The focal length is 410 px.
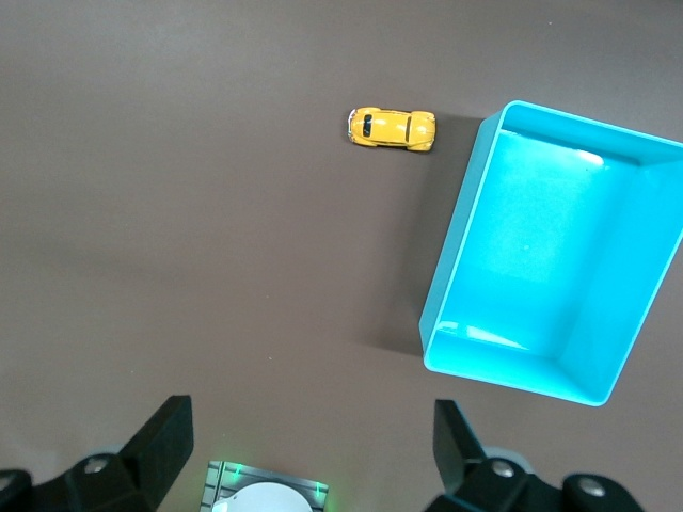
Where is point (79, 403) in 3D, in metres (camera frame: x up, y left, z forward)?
(-0.226, 0.408, 0.631)

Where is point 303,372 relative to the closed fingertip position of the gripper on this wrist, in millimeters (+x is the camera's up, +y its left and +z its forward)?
(-112, 50, 450)

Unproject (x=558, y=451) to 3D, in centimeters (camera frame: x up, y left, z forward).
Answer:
(-30.5, -33.7, 64.3)

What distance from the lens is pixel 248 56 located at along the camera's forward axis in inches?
20.11

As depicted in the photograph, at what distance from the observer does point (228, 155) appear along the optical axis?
540mm

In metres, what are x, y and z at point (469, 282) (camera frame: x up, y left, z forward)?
(-0.034, -0.174, 0.575)

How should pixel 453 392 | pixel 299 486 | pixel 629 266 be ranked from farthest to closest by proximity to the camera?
pixel 299 486
pixel 453 392
pixel 629 266

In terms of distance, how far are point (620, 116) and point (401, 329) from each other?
39.8cm

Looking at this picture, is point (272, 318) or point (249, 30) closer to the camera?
point (249, 30)

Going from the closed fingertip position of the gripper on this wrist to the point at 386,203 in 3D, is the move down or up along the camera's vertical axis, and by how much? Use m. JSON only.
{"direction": "up", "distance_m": 0.133}

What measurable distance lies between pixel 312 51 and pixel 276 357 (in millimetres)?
419

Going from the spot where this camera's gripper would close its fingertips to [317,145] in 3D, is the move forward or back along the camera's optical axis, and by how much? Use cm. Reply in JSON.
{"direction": "forward", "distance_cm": 37.3}

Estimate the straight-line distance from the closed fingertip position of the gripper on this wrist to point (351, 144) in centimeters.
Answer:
42.6

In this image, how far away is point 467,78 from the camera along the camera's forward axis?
515 mm

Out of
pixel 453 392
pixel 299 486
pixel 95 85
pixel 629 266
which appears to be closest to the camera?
pixel 629 266

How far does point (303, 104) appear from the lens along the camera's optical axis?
1.720 ft

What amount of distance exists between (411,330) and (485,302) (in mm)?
111

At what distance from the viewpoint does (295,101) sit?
0.524m

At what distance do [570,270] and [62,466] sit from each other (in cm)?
83.5

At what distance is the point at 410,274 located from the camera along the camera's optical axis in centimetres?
57.6

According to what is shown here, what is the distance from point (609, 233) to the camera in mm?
534

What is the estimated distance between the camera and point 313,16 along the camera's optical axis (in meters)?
0.499

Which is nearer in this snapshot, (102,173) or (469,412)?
(102,173)

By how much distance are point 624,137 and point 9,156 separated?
75.8cm

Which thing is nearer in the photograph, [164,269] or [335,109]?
[335,109]

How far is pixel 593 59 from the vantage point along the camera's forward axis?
0.507m

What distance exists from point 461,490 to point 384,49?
0.517 metres
